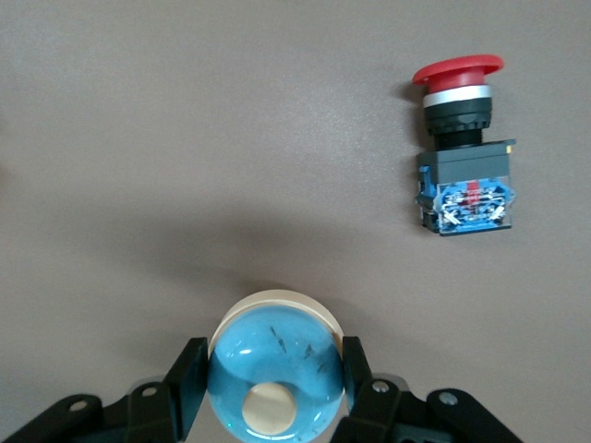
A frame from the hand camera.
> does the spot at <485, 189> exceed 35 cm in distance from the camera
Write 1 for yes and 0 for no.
0
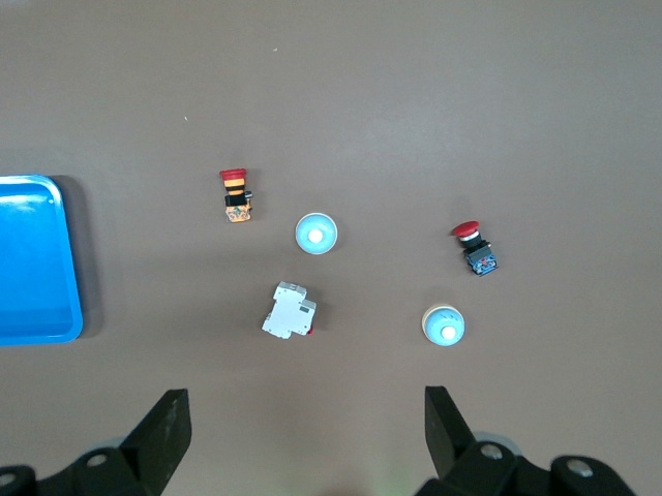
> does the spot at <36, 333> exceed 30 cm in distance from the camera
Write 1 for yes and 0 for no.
1
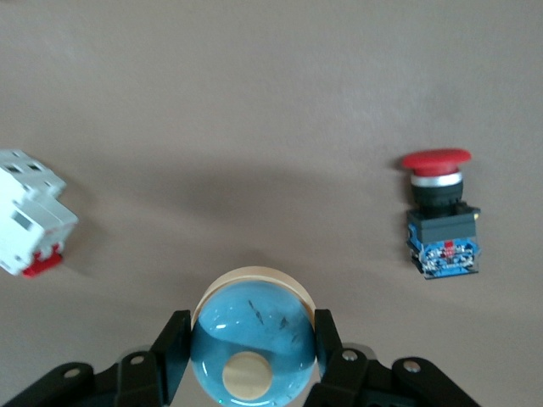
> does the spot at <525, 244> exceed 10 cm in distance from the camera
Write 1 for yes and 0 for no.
1
